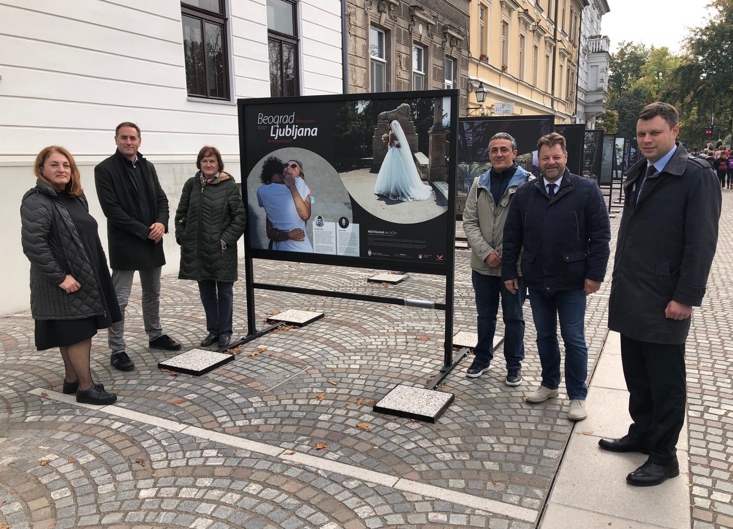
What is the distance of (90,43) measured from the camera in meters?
7.42

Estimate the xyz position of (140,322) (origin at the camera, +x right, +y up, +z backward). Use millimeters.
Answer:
(-2552, -659, -6145)

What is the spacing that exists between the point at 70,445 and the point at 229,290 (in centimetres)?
207

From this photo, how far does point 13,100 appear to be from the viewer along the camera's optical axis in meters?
6.54

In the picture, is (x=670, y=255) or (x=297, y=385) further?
(x=297, y=385)

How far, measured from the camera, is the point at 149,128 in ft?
27.7

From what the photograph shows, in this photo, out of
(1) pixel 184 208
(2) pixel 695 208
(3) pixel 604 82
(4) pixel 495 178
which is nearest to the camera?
(2) pixel 695 208

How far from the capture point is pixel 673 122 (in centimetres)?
292

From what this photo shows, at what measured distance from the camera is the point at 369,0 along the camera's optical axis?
1408 centimetres

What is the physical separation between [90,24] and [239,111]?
144 inches

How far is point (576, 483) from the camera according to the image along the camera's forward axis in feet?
9.84

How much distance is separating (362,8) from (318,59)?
9.17 ft

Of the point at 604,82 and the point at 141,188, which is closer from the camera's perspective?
the point at 141,188

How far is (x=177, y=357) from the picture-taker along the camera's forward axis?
16.2ft

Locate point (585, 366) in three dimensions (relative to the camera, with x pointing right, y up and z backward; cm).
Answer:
(154, -72, -383)

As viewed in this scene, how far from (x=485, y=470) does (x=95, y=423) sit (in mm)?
2666

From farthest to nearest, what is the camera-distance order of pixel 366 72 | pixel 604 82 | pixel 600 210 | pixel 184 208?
pixel 604 82, pixel 366 72, pixel 184 208, pixel 600 210

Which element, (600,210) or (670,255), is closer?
(670,255)

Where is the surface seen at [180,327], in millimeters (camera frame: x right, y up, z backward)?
(-2047, -698, -5984)

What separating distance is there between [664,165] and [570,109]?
4915 centimetres

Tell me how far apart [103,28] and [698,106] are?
44.0 meters

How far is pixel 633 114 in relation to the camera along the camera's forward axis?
6625 cm

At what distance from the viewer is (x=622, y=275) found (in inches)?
124
